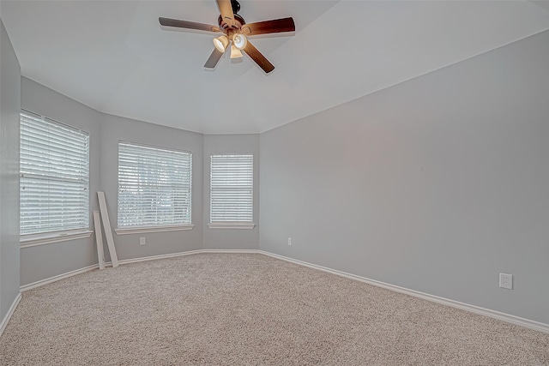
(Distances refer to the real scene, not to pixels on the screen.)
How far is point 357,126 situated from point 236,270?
262 centimetres

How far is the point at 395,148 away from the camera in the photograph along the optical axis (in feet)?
11.0

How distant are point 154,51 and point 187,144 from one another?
7.12 feet

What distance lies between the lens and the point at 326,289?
337 centimetres

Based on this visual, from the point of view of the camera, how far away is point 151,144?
498cm

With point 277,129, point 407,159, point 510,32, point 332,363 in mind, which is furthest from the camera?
point 277,129

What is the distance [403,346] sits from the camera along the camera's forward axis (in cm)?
209

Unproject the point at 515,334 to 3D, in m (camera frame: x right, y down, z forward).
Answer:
(1.90, 1.19, 2.27)

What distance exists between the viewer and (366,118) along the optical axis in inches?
145

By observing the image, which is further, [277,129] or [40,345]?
[277,129]

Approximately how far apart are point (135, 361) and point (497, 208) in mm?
3122

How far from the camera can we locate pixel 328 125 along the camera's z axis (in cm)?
421

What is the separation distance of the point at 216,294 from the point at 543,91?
139 inches

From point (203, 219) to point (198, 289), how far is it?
7.63 ft

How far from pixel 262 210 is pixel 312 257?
1420 millimetres

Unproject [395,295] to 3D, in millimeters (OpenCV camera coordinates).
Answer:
(1324, 1226, 3160)

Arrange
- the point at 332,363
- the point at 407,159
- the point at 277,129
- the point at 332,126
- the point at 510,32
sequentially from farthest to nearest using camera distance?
the point at 277,129 → the point at 332,126 → the point at 407,159 → the point at 510,32 → the point at 332,363

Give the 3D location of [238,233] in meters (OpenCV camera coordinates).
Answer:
(-0.68, 0.96, 5.50)

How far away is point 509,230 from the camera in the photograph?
251cm

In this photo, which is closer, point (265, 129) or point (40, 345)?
point (40, 345)

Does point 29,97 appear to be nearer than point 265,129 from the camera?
Yes

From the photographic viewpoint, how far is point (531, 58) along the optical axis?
2.41 meters

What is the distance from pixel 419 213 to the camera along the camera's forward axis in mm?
3131
